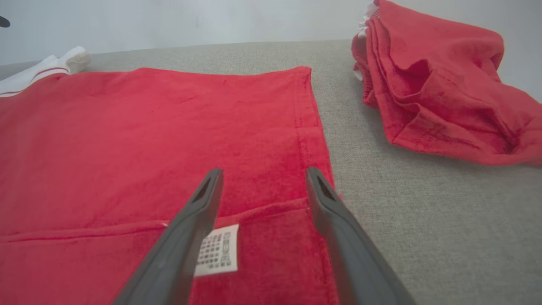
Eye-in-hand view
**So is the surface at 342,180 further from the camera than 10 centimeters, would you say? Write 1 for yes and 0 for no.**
1

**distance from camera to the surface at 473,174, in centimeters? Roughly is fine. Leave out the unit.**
14

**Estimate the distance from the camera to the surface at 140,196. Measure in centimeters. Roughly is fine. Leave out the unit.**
13

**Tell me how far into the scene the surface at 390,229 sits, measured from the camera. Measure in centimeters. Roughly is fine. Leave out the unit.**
12

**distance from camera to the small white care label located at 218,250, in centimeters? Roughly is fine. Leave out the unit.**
9

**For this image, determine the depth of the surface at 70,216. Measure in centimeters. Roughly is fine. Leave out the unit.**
12

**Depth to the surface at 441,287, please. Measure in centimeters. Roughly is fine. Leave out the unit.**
10

